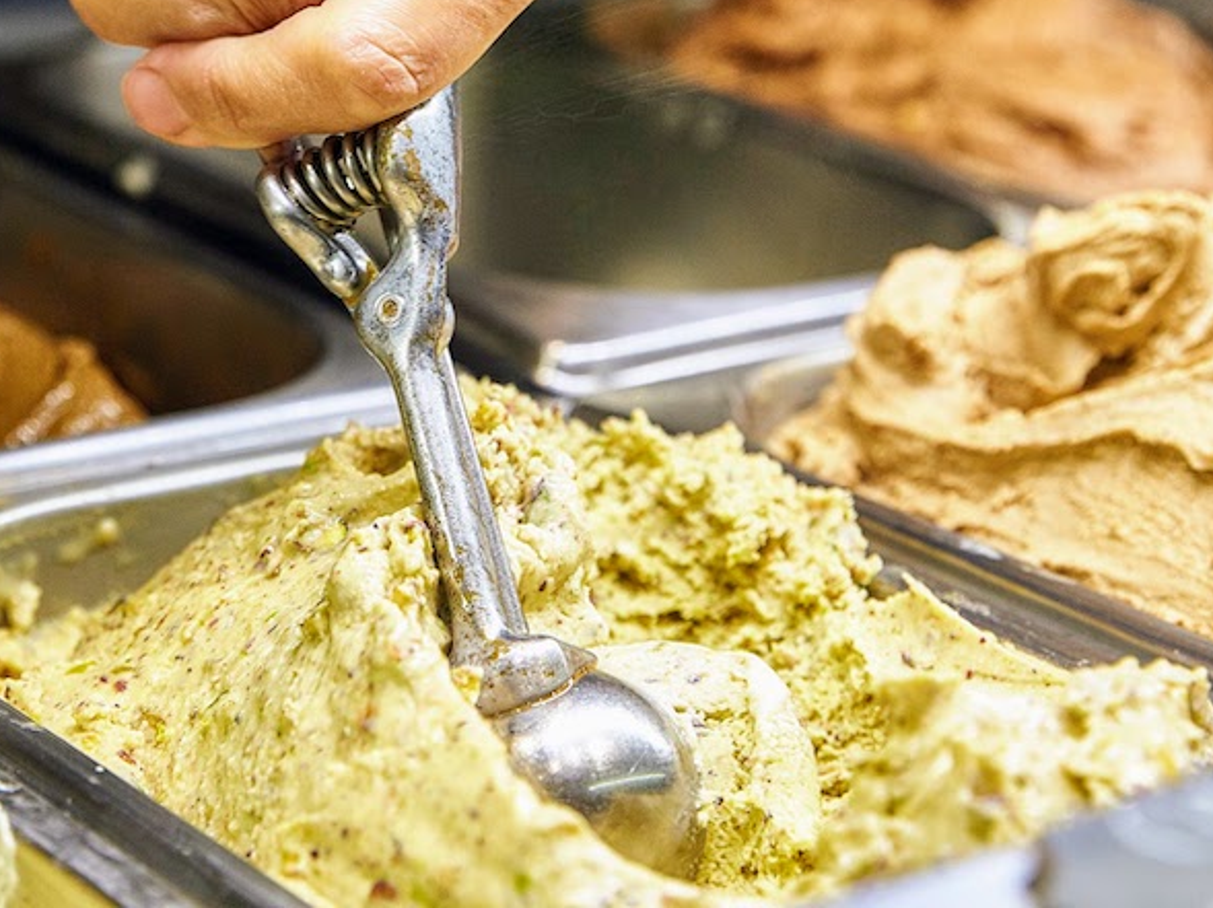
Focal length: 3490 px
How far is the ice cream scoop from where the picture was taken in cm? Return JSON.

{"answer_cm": 56.3}

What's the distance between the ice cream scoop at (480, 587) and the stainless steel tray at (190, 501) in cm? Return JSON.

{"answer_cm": 12.5}

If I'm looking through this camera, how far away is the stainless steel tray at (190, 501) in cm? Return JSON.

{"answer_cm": 67.7}

